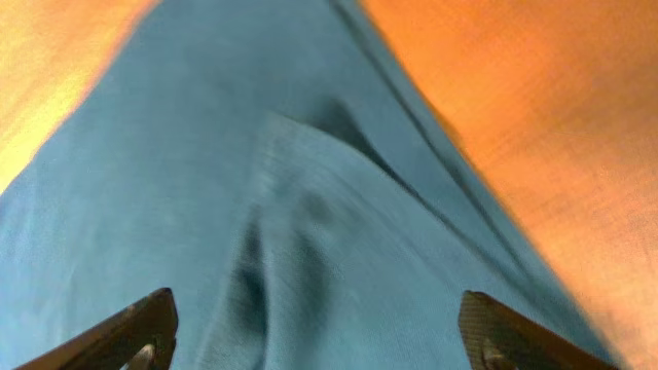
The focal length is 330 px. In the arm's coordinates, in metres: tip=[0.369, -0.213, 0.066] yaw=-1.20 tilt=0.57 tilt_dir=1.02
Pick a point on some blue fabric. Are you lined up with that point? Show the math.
Blue fabric: at (252, 180)
Spot straight below the gripper: (381, 257)
Error right in the picture ≈ -0.077 m
Error up in the picture ≈ 0.039 m
Picture right, in the arm's axes = (cos(yaw), sin(yaw)) = (cos(-1.20), sin(-1.20)) = (0.362, -0.932)
Picture up, in the arm's axes = (-sin(yaw), cos(yaw)) = (0.932, 0.362)
Move = error right × picture right + error up × picture up = -0.077 × (0.362, -0.932) + 0.039 × (0.932, 0.362) = (0.008, 0.086) m
Goal = tip + move = (0.369, -0.213) + (0.008, 0.086) = (0.377, -0.127) m
Distance to move = √(0.008² + 0.086²) = 0.086 m
Lined up (within 0.02 m)? 0.086 ≥ 0.02, so no
